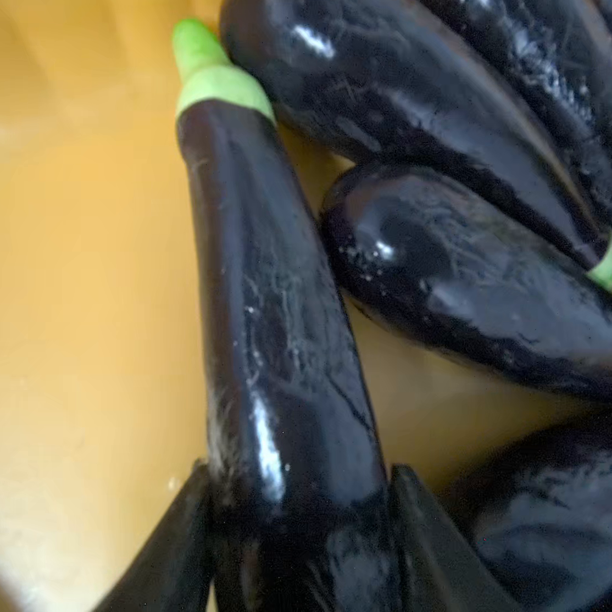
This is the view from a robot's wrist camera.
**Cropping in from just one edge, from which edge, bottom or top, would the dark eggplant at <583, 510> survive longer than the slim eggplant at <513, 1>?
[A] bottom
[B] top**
B

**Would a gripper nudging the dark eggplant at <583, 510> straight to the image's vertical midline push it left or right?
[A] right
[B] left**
B

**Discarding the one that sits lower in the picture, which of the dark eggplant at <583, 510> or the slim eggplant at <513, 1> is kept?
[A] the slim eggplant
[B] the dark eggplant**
A

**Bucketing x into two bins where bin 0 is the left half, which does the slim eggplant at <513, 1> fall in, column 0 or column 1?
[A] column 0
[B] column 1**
B

